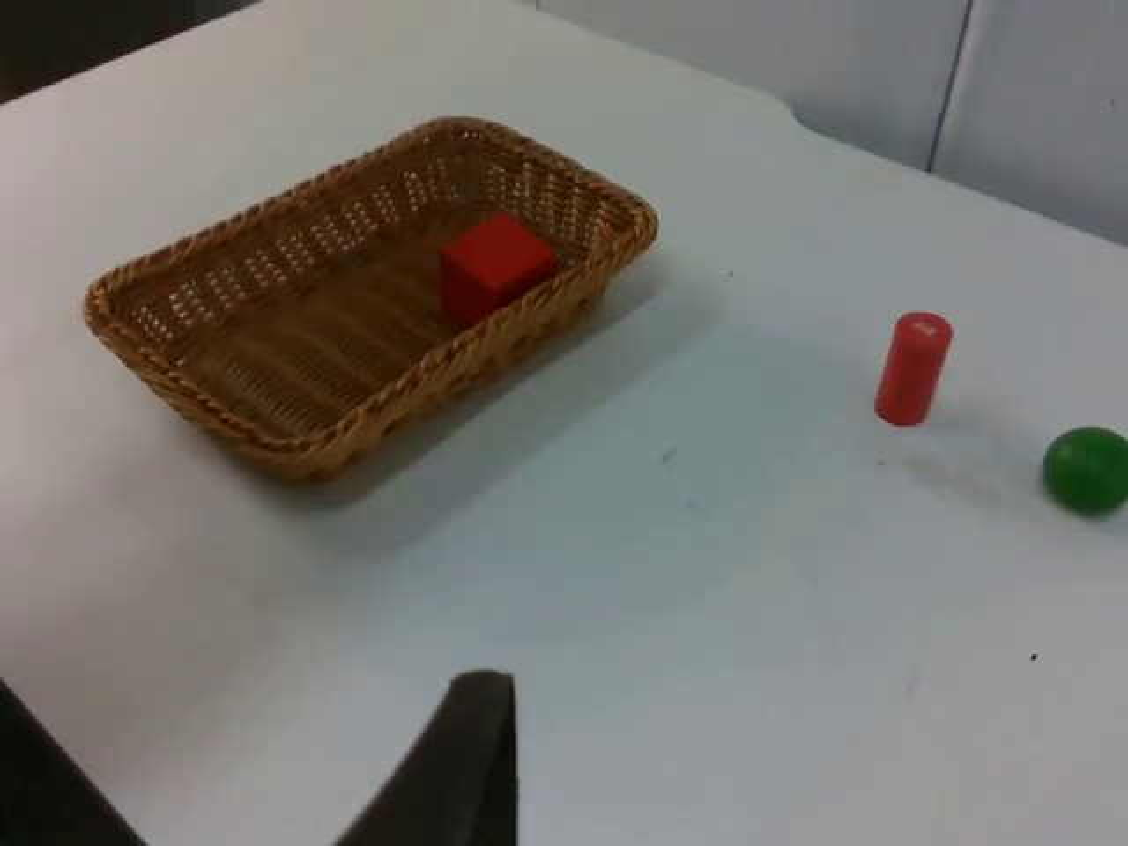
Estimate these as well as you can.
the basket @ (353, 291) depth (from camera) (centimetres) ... 67
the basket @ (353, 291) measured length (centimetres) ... 30
